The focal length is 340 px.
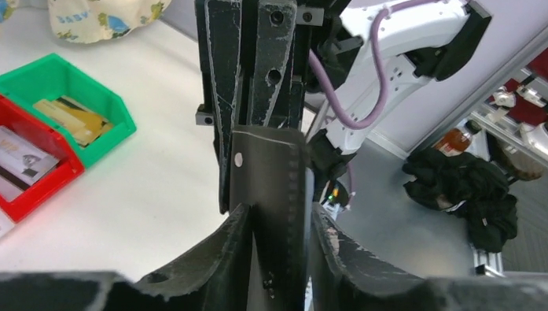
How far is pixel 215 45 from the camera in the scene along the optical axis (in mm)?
200

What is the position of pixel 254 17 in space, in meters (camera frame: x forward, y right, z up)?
(0.200, -0.011, 0.080)

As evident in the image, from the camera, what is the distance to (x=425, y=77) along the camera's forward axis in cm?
50.7

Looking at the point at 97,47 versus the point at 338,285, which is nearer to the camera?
the point at 338,285

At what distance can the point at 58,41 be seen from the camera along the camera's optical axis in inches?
28.20

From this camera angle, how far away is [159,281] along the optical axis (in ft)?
0.22

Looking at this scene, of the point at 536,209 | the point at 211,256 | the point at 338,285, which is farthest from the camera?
the point at 536,209

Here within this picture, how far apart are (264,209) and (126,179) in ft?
1.75

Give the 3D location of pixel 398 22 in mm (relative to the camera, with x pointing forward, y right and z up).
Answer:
(386, 142, 152)

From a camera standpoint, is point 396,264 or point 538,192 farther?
point 538,192

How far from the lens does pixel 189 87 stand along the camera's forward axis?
2.570 feet

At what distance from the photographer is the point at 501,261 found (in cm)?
83.5

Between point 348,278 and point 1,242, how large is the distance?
0.56 meters

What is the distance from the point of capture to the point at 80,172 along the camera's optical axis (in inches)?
21.24

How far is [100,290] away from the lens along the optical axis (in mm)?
33

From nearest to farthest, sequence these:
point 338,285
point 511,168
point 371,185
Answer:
point 338,285 < point 371,185 < point 511,168

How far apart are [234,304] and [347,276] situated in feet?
0.11

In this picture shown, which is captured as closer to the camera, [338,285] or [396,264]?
[338,285]

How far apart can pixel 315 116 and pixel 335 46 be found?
561 millimetres

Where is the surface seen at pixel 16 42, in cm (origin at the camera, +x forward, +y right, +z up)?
(67.4, -49.8, 21.8)

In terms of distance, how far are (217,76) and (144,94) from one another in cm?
57.0

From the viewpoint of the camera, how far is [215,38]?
7.82 inches

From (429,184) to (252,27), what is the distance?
0.77 metres
